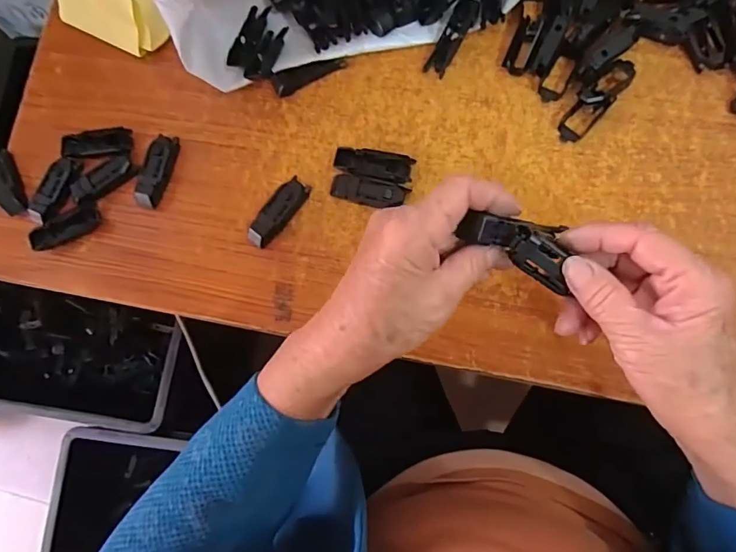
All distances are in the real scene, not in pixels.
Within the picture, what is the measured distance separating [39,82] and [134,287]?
23.3cm

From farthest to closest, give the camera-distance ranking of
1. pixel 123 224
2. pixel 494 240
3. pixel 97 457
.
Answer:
pixel 97 457
pixel 123 224
pixel 494 240

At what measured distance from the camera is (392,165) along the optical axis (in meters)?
0.39

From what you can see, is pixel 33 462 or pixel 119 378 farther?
pixel 33 462

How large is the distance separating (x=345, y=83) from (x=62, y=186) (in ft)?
0.90

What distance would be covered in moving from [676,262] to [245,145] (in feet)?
1.16

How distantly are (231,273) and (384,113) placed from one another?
0.638ft

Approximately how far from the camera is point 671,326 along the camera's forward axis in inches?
8.46

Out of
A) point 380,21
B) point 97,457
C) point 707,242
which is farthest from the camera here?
point 97,457

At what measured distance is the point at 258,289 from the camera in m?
0.41

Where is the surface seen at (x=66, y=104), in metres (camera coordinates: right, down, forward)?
(-0.286, -0.164, 0.466)

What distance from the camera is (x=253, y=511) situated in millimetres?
270

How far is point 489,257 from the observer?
0.27 meters

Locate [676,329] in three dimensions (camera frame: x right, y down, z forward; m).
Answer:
(0.149, 0.026, 0.213)

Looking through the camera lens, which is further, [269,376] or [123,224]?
[123,224]

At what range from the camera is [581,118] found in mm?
370

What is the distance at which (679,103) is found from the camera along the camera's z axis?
0.35m

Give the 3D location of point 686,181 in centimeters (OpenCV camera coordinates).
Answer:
(25.2, -7.4, 34.7)

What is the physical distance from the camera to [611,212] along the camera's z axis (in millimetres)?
356

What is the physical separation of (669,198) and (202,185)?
0.40 meters

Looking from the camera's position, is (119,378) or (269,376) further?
(119,378)

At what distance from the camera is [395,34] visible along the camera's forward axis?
40.2 cm

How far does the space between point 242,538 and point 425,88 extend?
360 millimetres
